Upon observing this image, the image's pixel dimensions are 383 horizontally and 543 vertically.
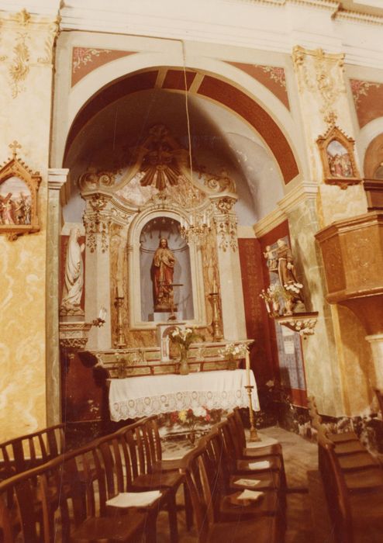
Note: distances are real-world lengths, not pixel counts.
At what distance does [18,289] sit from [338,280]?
3.77 m

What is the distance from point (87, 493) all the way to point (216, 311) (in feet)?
17.8

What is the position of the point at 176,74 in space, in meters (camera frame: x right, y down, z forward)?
(-0.23, -3.06, 6.57)

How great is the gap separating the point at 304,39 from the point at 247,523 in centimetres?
691

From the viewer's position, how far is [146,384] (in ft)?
20.6

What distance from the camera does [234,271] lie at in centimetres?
819

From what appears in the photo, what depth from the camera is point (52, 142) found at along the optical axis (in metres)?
5.41

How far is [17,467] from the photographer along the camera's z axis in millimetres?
3420

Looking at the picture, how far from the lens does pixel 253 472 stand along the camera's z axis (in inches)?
133

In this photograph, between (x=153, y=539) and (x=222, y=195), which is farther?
(x=222, y=195)

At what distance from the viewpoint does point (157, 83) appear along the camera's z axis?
6809 mm

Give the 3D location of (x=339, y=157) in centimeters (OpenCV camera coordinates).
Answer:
(223, -171, 640)

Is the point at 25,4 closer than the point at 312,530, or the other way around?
the point at 312,530

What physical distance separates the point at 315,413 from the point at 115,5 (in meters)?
6.12

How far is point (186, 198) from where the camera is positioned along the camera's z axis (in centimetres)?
852

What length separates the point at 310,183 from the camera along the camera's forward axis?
20.3 feet

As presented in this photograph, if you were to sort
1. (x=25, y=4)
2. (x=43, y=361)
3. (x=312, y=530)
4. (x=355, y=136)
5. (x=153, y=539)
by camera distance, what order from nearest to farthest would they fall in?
1. (x=153, y=539)
2. (x=312, y=530)
3. (x=43, y=361)
4. (x=25, y=4)
5. (x=355, y=136)

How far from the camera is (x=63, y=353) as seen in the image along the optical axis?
5852 mm

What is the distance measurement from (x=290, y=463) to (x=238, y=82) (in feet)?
17.7

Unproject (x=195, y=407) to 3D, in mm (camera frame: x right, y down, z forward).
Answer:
(62, 1986, 6191)

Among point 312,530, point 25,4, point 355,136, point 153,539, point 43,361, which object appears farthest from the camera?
point 355,136

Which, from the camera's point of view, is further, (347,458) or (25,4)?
(25,4)

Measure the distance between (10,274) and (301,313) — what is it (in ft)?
12.4
